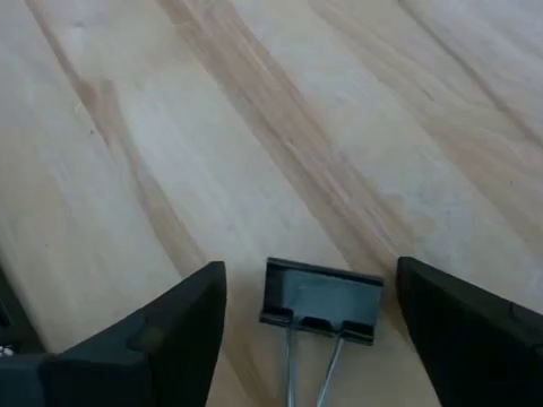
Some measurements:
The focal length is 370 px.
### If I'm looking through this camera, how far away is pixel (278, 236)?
118 millimeters.

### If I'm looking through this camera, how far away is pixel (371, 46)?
129 millimeters.

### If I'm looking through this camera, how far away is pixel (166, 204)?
127 millimeters.

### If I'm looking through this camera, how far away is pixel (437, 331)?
83 millimeters.

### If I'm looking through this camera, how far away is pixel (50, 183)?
137 millimeters.

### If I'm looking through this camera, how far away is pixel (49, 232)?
132 millimeters.

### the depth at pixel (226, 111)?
132 millimeters.

